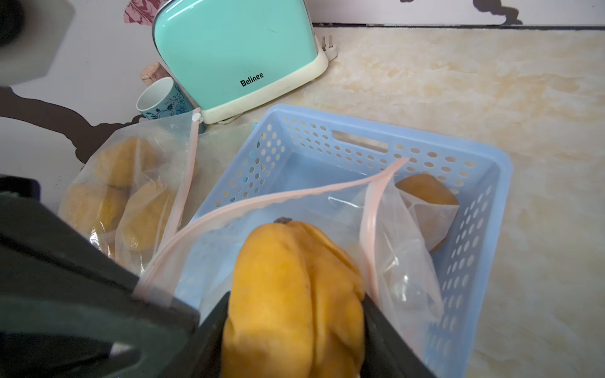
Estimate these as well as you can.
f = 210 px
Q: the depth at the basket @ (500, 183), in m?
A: 0.160 m
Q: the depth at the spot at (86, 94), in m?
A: 0.459 m
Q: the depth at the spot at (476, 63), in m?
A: 0.315 m
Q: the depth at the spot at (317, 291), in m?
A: 0.069 m
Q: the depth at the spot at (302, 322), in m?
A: 0.063 m
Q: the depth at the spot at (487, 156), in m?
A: 0.173 m
